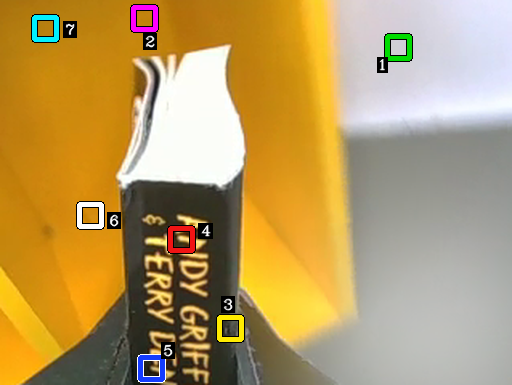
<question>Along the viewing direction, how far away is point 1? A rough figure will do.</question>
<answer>52 centimetres from the camera.</answer>
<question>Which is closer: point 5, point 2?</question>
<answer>It looks like point 5 is nearer.</answer>
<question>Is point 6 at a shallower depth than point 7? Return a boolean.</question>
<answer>false</answer>
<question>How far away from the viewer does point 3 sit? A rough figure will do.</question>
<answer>Estimated at 10 centimetres.</answer>
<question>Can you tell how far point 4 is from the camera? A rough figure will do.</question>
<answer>Depth: 9 centimetres.</answer>
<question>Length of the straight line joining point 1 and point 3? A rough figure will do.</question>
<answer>Around 46 centimetres, point to point.</answer>
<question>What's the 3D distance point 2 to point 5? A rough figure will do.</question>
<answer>Around 42 centimetres.</answer>
